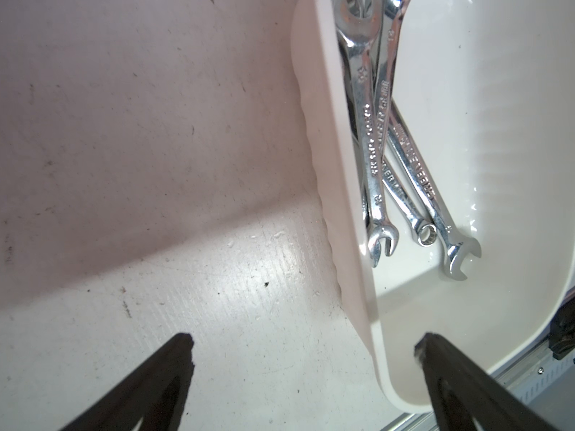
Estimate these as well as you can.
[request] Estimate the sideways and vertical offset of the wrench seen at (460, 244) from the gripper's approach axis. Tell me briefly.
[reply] You'd move 5.1 inches to the right and 1.0 inches down.
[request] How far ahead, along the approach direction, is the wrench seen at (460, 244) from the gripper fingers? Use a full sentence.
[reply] To be level with the wrench seen at (460, 244), the gripper must still advance 4.1 inches.
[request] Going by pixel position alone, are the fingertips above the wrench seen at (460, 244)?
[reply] No.
